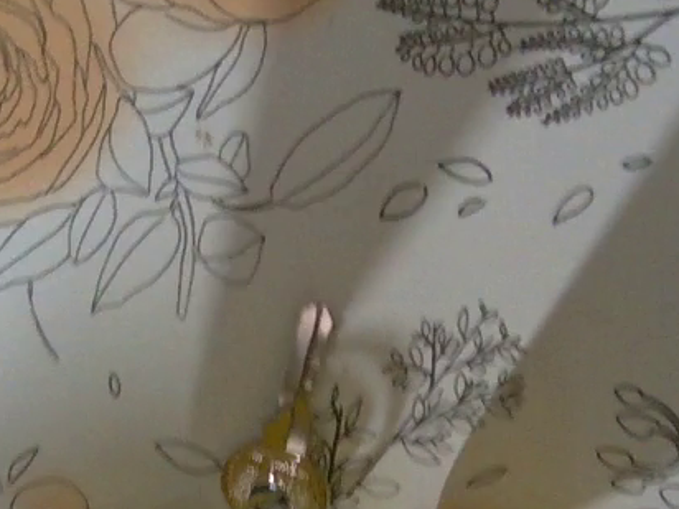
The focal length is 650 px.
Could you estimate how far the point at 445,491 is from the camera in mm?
91

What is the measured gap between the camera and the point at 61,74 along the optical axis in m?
0.084

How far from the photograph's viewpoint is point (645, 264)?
86 mm

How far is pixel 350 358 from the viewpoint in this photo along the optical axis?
3.48 inches

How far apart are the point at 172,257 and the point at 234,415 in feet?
0.079

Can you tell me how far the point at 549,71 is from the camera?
0.083 metres

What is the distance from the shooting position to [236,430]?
0.090 m

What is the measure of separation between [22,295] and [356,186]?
49 millimetres

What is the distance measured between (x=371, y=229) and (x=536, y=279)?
2.3 centimetres

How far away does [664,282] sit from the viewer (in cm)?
8.7

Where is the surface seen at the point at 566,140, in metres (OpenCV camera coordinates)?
(0.028, -0.014, 0.084)

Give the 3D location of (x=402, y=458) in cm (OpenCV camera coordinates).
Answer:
(0.9, 2.9, 9.0)

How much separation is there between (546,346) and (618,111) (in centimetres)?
3.1

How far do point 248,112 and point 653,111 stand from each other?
51 millimetres

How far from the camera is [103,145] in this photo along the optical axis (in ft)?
0.279

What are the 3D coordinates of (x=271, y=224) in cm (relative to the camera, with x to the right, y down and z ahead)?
(-0.9, -0.4, 8.6)

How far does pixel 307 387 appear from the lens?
0.089 m

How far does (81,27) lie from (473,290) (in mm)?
62
